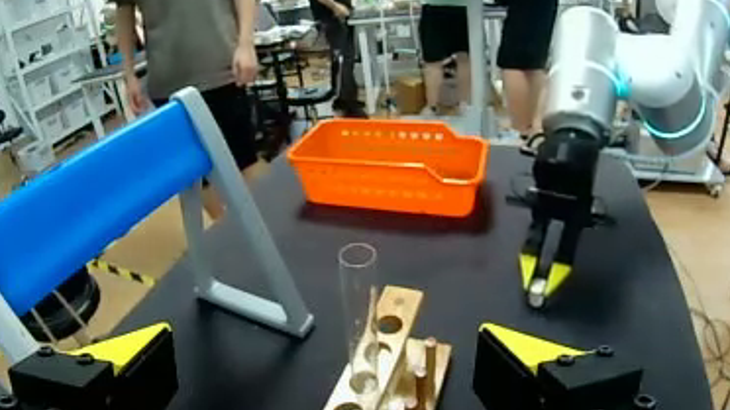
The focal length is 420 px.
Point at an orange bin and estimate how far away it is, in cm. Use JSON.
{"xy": [409, 167], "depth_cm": 56.1}
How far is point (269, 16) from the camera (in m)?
2.63
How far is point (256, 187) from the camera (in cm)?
75.3
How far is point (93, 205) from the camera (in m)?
0.28
